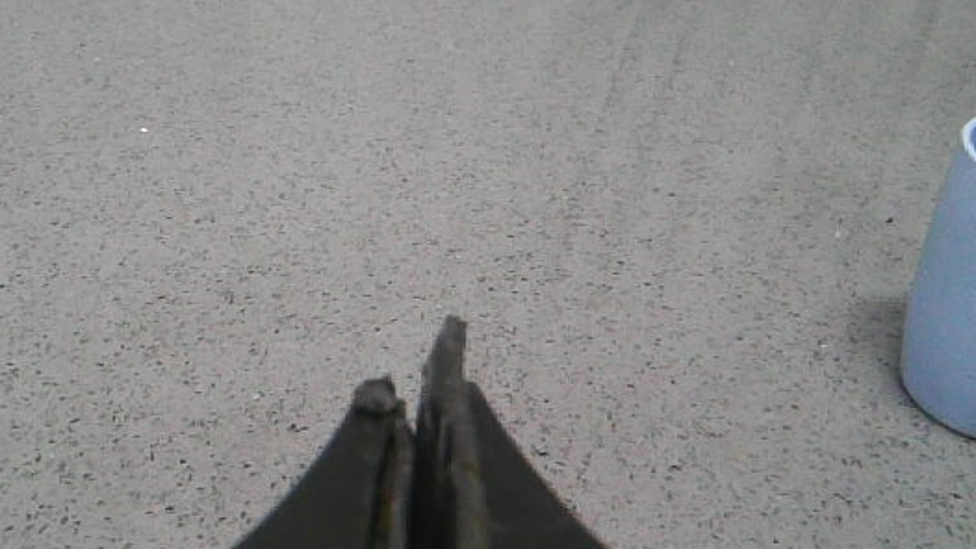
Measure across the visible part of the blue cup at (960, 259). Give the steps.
Actual size ≈ 11.0 cm
Edges: (960, 141), (960, 433)
Apparent size = 433 - 141 = 292 px
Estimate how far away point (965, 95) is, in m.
0.59
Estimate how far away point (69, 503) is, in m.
0.30
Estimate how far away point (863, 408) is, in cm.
35.2
